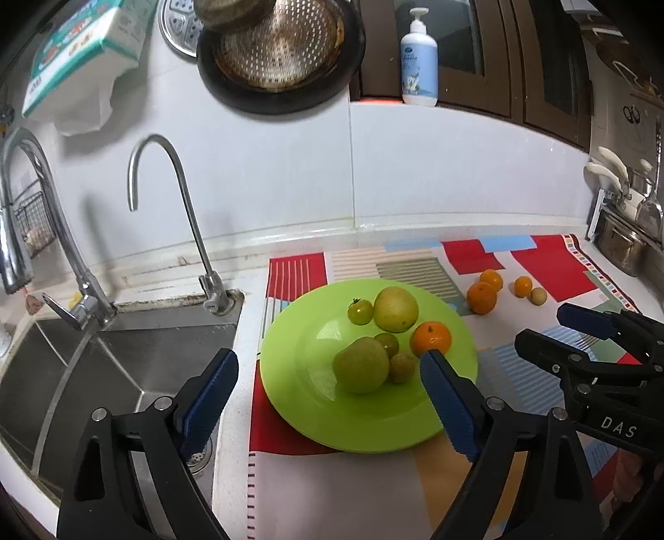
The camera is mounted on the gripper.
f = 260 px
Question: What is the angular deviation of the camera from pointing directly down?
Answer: 56°

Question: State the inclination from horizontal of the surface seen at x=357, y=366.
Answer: 38°

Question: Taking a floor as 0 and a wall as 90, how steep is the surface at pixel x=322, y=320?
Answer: 13°

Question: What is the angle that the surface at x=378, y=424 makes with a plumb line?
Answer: 70°

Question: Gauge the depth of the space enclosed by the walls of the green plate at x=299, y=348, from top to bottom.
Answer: 16 millimetres

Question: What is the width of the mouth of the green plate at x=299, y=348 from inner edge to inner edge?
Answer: 202 millimetres

